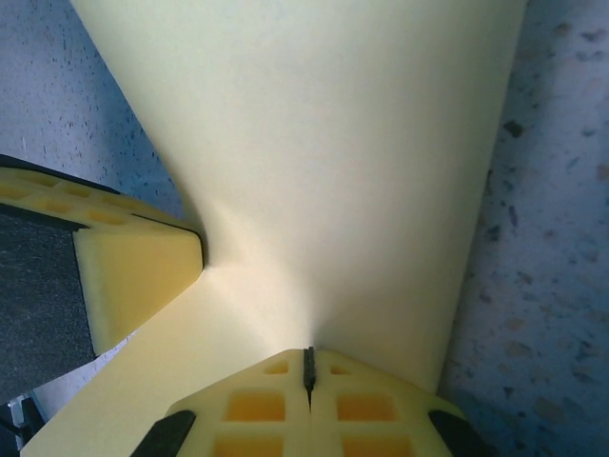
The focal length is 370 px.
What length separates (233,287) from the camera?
0.382 ft

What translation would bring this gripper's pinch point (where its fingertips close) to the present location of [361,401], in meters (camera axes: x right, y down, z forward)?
(0.009, -0.002, -0.022)

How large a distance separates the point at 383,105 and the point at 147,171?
10.7cm

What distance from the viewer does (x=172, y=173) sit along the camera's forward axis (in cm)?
13.0

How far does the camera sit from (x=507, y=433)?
0.212 feet

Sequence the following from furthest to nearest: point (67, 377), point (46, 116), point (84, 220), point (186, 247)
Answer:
1. point (67, 377)
2. point (46, 116)
3. point (186, 247)
4. point (84, 220)

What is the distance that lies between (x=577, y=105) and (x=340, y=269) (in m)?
0.052

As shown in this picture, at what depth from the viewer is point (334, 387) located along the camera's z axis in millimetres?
71

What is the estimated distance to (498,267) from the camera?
2.42 inches

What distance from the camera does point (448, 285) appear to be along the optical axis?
2.68 inches

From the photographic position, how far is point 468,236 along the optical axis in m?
0.064

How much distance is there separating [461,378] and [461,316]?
0.040 ft

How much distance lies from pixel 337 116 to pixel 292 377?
0.054m

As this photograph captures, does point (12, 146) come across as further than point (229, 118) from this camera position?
Yes

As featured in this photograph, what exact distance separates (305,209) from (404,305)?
31mm

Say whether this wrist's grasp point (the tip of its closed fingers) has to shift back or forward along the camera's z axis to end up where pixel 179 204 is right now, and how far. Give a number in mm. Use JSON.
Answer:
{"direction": "forward", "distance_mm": 38}

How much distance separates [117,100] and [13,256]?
9.4cm

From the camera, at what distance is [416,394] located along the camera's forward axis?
0.068 m

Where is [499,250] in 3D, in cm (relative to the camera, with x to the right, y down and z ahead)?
(3.2, 0.3, 6.1)

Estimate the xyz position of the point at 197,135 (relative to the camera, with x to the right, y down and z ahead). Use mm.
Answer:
(-34, -30, 115)

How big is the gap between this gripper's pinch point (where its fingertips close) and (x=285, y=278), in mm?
24

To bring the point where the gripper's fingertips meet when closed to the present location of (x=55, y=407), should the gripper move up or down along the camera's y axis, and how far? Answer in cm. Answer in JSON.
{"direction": "down", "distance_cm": 14.0}

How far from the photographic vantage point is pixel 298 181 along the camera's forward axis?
0.089 m

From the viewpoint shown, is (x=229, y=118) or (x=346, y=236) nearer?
(x=346, y=236)

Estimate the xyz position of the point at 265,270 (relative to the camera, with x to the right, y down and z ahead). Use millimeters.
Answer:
(-11, 11, 104)

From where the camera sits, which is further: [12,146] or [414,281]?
[12,146]

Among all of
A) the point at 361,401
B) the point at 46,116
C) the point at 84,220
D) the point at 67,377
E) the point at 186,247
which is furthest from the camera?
the point at 67,377
